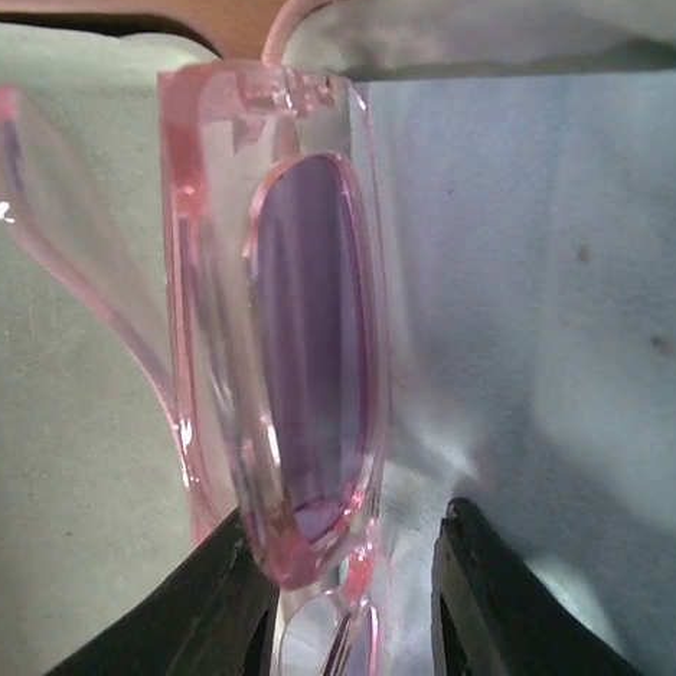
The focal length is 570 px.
- Is the target, the light blue cloth at 598,237, left or right of where the fingers are?
- right
- Estimate the vertical offset, in the tool frame, from the end-effector axis to the light blue cloth at 598,237. Round it.
- up by 5cm
